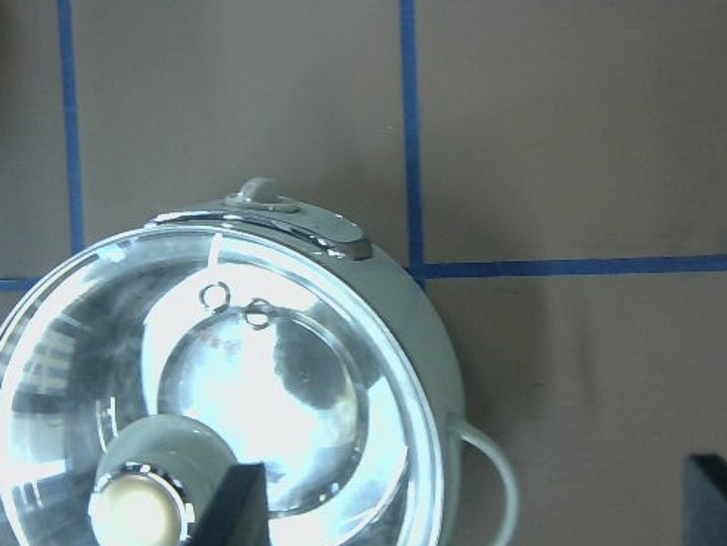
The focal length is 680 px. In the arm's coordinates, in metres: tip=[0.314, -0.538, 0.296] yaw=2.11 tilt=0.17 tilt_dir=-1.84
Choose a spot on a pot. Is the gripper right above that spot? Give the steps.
Pot: pixel (241, 329)
Where the gripper would land: (491, 319)
Error right in the picture: about -0.153 m
Error up in the picture: about -0.001 m
Picture right, in the arm's axes = (cos(yaw), sin(yaw)) = (cos(2.11), sin(2.11)) = (-0.513, 0.858)
Picture up, in the arm's axes = (-sin(yaw), cos(yaw)) = (-0.858, -0.513)
Move = error right * picture right + error up * picture up = -0.153 * (-0.513, 0.858) + (-0.001) * (-0.858, -0.513) = (0.079, -0.131) m
New position = tip + move = (0.314, -0.538) + (0.079, -0.131) = (0.393, -0.669) m
Distance to move = sqrt(0.079^2 + (-0.131)^2) = 0.153 m
Lined up (within 0.02 m)? 0.153 >= 0.02, so no
